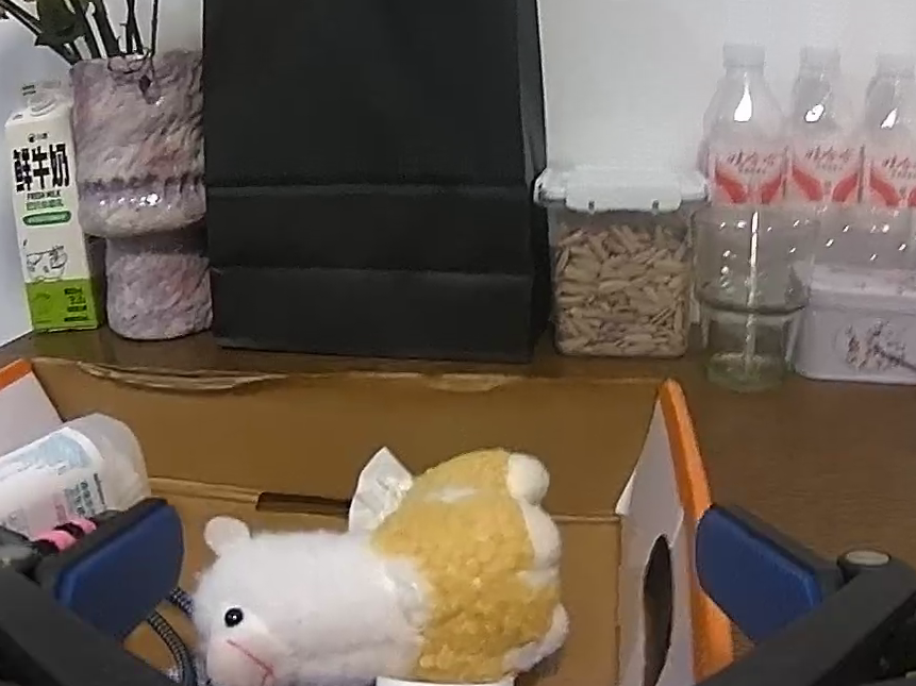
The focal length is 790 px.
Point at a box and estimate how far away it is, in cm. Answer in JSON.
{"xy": [271, 451], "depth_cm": 37.3}
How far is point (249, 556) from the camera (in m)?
0.24
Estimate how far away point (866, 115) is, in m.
0.54
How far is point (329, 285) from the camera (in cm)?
58.7
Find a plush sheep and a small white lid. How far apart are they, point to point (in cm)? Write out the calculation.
Plush sheep: pixel (449, 595), depth ~ 21.7 cm
Small white lid: pixel (579, 187), depth ~ 52.2 cm
Gap in the image plane ~ 18.9 cm
Depth gap = 52.2 - 21.7 = 30.5 cm
Straight-line distance = sqrt(gap in the image plane**2 + depth gap**2) = sqrt(18.9**2 + 30.5**2) = 35.9 cm
